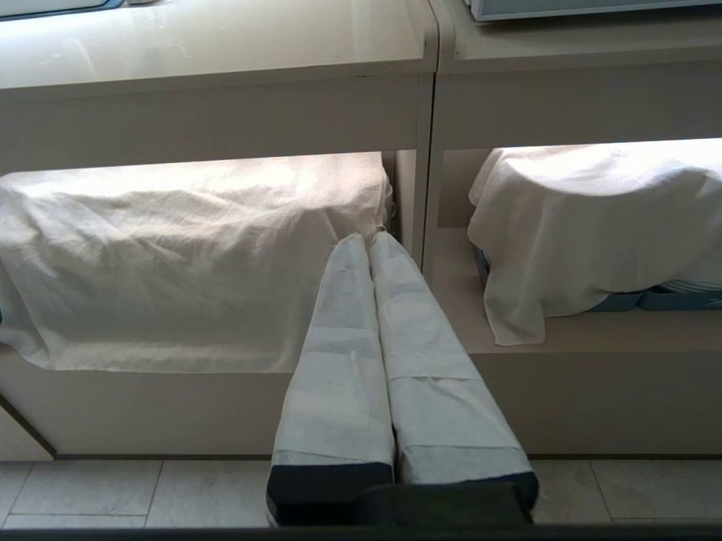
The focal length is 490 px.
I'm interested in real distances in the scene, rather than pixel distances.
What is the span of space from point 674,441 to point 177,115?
114.5 centimetres

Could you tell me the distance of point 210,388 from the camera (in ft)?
3.01

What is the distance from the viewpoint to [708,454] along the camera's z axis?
1.12 metres

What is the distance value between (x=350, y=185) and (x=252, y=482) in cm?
71.8

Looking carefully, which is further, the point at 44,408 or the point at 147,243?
the point at 44,408

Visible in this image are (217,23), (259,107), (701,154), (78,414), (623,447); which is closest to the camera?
(259,107)

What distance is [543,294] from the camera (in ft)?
2.81

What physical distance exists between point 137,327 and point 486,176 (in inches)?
26.80

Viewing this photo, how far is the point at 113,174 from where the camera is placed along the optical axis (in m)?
0.89

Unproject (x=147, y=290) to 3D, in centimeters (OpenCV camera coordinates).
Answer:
(-38.1, 3.5, 85.3)

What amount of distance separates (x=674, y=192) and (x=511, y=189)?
0.23 metres

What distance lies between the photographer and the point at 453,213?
3.441 feet

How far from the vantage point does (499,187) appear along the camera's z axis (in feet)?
2.73

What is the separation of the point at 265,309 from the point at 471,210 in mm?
470

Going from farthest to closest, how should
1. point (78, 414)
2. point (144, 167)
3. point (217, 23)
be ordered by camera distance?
1. point (78, 414)
2. point (144, 167)
3. point (217, 23)

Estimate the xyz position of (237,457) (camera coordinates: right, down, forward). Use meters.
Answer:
(-0.291, 0.439, 1.132)

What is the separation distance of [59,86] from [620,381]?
97.3 cm

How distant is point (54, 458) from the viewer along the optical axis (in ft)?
3.67

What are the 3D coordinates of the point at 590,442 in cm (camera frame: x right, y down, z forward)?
(48.9, 36.9, 107.8)

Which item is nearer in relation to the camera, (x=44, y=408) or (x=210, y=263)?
(x=210, y=263)

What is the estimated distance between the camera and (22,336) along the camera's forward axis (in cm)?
87.1

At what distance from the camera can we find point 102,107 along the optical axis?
1.733 feet
